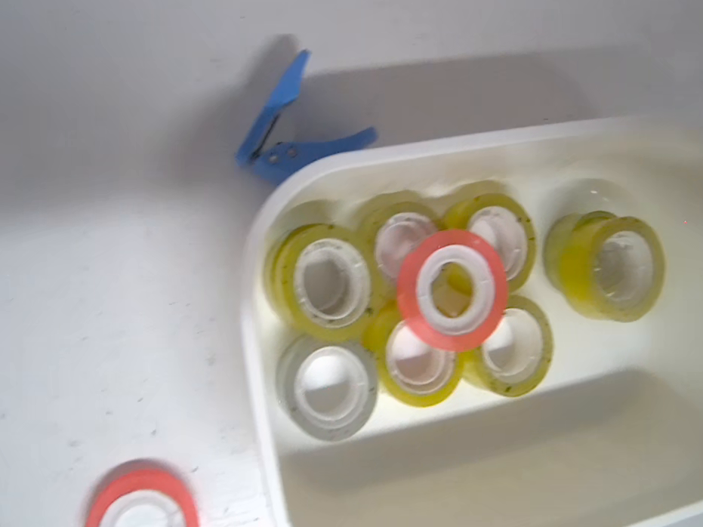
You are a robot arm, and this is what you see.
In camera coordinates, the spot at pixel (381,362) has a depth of 25 centimeters.
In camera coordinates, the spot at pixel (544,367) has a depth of 28 centimeters.
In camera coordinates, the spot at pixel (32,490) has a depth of 21 centimeters.
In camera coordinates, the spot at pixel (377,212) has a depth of 25 centimeters.
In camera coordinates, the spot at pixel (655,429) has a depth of 29 centimeters.
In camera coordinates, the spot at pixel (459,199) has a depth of 27 centimeters.
